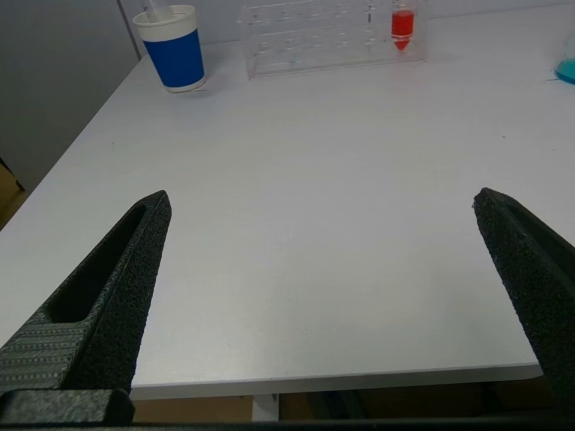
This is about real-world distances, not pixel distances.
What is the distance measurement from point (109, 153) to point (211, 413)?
0.303 m

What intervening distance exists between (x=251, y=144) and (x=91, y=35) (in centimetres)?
50.6

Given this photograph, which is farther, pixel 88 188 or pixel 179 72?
pixel 179 72

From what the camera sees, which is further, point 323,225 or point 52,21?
point 52,21

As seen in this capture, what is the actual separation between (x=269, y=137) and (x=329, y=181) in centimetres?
9.8

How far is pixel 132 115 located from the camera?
0.478 meters

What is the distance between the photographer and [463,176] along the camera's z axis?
314 mm

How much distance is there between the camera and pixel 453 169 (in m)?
0.324

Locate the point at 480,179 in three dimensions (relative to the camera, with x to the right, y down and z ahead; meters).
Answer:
(0.157, -0.030, 0.310)

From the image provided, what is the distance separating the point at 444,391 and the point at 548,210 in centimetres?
15.7

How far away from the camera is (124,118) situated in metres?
0.479

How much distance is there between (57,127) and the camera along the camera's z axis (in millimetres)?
866

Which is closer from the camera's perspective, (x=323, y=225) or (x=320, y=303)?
(x=320, y=303)

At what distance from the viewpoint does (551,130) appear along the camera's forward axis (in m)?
0.343

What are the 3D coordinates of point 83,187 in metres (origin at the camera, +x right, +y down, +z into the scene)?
(-0.199, -0.028, 0.381)

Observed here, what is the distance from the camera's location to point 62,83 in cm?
78.0

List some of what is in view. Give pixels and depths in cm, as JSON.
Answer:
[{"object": "table", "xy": [301, 179], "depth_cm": 34.1}]

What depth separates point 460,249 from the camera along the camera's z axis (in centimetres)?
26.2
